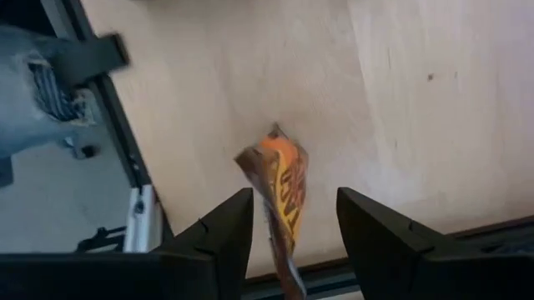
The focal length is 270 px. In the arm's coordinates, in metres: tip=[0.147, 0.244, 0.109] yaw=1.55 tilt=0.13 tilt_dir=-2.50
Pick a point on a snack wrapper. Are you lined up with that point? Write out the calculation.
Snack wrapper: at (282, 180)
Where the gripper would land: (294, 160)
Gap right in the image ≈ -0.007 m
Gap up in the image ≈ -0.007 m
Image right, in the arm's axes = (cos(yaw), sin(yaw)) = (cos(1.55), sin(1.55)) = (0.021, 1.000)
Image up, in the arm's axes = (-sin(yaw), cos(yaw)) = (-1.000, 0.021)
Move = gap right * image right + gap up * image up = -0.007 * (0.021, 1.000) + (-0.007) * (-1.000, 0.021) = (0.007, -0.007) m
Target = tip + move = (0.147, 0.244) + (0.007, -0.007) = (0.154, 0.237) m
Length of the move = sqrt(0.007^2 + (-0.007)^2) = 0.010 m
Lined up (within 0.02 m)? 0.010 < 0.02, so yes
